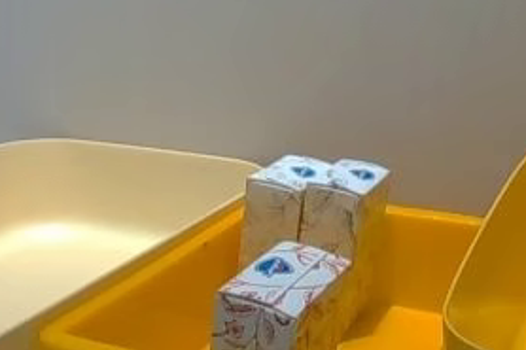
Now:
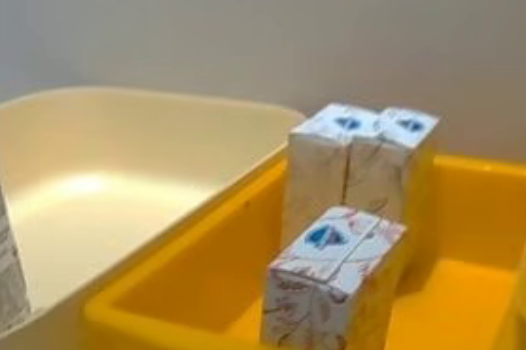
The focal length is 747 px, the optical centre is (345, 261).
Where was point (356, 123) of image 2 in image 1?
[311, 172]
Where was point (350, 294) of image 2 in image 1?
[295, 317]
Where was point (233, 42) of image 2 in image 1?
[198, 98]
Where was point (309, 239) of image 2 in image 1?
[259, 268]
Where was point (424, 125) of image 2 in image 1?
[375, 175]
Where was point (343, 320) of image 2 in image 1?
[287, 342]
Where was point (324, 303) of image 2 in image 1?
[269, 326]
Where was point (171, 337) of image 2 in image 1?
out of view
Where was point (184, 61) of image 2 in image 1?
[150, 115]
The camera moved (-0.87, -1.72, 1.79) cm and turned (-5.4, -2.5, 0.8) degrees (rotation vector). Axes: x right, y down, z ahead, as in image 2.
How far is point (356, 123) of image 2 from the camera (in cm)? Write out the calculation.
Same point in image 1: (311, 172)
Lens distortion: small
Without the rotation = (311, 172) rotated by (5.4, 2.5, -0.8) degrees = (342, 100)
Parallax in y = 100 - 123 = -23 px
Pixels from centre = 100 - 261 = -161 px
Depth = (focal length * move down - pixels from centre * move ahead) / parallax = (747 * (-1.72) - (-161) * 1.79) / (-23) = (-1284.84 - (-288.19)) / (-23) = -996.65 / (-23) = 43.3 cm
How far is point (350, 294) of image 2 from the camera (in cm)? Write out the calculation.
Same point in image 1: (295, 317)
Lens distortion: small
Without the rotation = (295, 317) rotated by (5.4, 2.5, -0.8) degrees = (328, 247)
Parallax in y = 247 - 294 = -47 px
Pixels from centre = 247 - 261 = -14 px
Depth = (focal length * move down - pixels from centre * move ahead) / parallax = (747 * (-1.72) - (-14) * 1.79) / (-47) = (-1284.84 - (-25.06)) / (-47) = -1259.78 / (-47) = 26.8 cm
